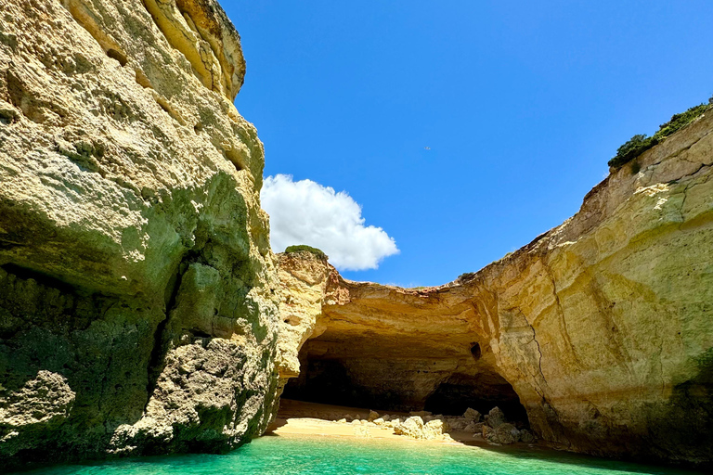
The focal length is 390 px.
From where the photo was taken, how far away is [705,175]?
8.55m

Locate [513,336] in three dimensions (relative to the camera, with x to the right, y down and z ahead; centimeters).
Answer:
(601, 378, 1500)

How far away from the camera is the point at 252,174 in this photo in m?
10.8

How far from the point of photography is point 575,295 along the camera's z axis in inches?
466

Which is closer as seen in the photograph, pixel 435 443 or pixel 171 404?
pixel 171 404

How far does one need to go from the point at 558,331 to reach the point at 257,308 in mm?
9476

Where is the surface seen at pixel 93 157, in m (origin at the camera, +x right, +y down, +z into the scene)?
(-3.83, -1.17, 5.72)

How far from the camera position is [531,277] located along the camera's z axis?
13969 mm

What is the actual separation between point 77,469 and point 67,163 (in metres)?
4.44

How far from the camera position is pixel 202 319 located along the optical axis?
8773 mm

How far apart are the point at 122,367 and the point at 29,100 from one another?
4460 millimetres

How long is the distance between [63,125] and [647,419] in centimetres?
1369

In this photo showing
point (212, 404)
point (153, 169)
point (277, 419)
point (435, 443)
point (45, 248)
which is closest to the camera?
point (45, 248)

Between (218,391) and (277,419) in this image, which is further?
(277,419)

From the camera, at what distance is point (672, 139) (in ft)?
32.3

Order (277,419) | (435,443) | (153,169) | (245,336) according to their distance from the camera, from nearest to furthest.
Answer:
(153,169) → (245,336) → (435,443) → (277,419)

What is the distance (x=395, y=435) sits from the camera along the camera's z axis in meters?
16.0

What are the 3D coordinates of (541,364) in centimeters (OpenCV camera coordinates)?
(646, 442, 1370)

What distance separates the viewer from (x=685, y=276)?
864 centimetres

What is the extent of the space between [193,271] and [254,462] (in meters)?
4.16

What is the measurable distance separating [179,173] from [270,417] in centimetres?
913

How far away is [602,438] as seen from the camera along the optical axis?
1151cm

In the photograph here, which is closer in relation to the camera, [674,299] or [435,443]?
[674,299]
